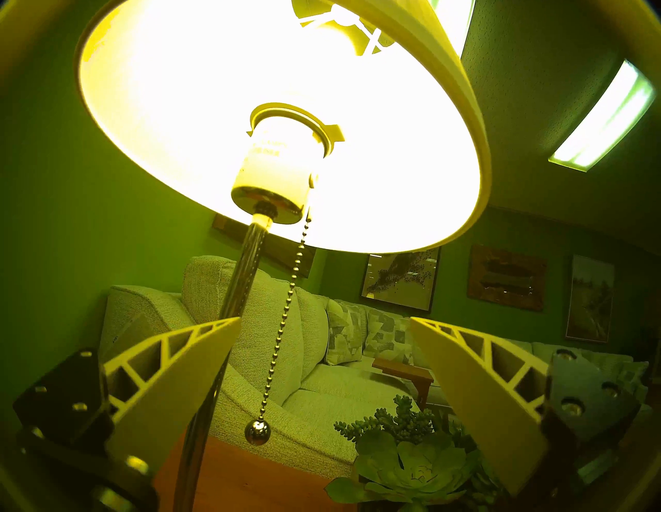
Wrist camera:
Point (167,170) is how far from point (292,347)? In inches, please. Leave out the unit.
33
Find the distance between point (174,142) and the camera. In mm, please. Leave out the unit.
156
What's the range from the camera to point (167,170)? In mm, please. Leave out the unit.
181
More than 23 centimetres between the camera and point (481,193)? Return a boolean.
false
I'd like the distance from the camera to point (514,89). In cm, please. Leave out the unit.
140
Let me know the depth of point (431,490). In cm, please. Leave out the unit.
20
